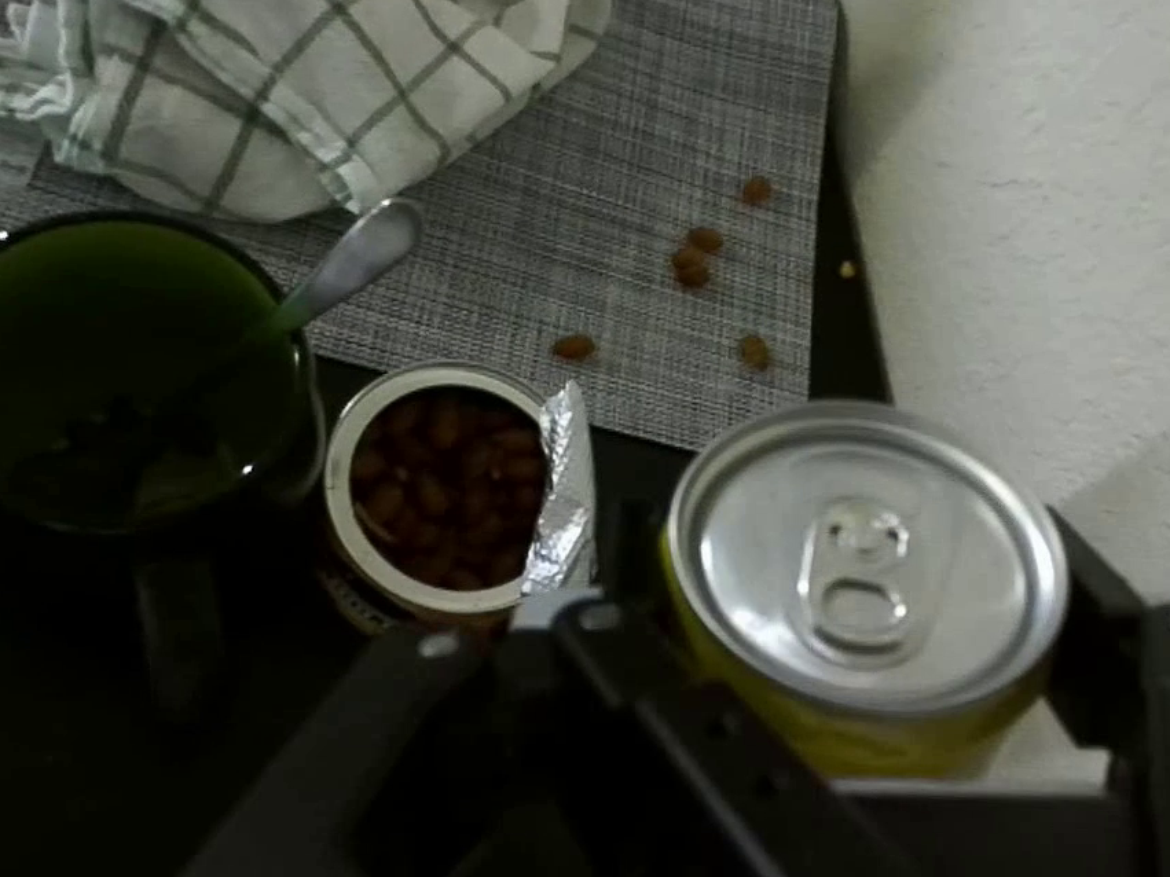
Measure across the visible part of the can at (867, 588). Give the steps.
Real span ~ 5.9 cm
Opposite edges: (699, 457), (1023, 710)
Span in pixels = sqrt((1023 - 699)**2 + (710 - 457)**2) = 411 px
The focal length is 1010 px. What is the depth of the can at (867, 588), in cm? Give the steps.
Depth = focal length * real span / span in pixels = 1010 * 5.9 / 411 = 14.5 cm
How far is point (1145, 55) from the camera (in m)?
0.362
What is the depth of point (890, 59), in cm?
51.3
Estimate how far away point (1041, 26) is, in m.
0.412
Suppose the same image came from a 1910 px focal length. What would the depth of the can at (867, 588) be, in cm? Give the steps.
Depth = focal length * real span / span in pixels = 1910 * 5.9 / 411 = 27.4 cm
